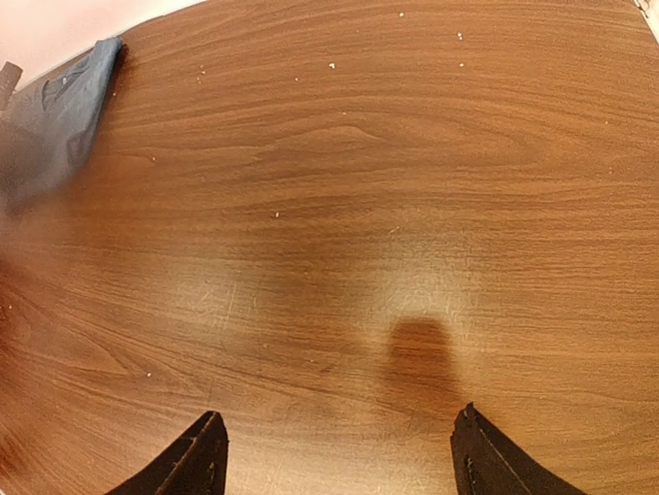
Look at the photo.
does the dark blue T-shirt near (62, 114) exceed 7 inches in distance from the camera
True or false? true
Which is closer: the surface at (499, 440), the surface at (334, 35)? the surface at (499, 440)
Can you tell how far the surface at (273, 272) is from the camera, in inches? 9.1 inches
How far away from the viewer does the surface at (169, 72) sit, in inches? 12.7 inches
